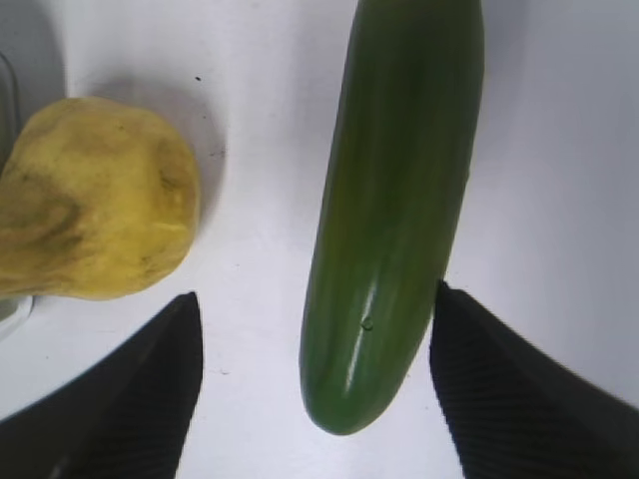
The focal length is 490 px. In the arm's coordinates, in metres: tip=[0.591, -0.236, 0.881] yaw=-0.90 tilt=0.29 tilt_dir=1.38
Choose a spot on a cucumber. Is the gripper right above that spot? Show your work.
Cucumber: at (394, 210)
Where the gripper would land: (340, 268)
Gap right in the picture ≈ 0.018 m
Gap up in the picture ≈ 0.021 m
Picture right, in the arm's axes = (cos(yaw), sin(yaw)) = (cos(-0.90), sin(-0.90)) = (0.622, -0.783)
Picture up, in the arm's axes = (-sin(yaw), cos(yaw)) = (0.783, 0.622)
Move = gap right * picture right + gap up * picture up = 0.018 * (0.622, -0.783) + 0.021 * (0.783, 0.622) = (0.028, -0.001) m
Goal = tip + move = (0.591, -0.236) + (0.028, -0.001) = (0.619, -0.237) m
Distance to move = sqrt(0.028^2 + (-0.001)^2) = 0.028 m
Lined up (within 0.02 m)? 0.028 >= 0.02, so no
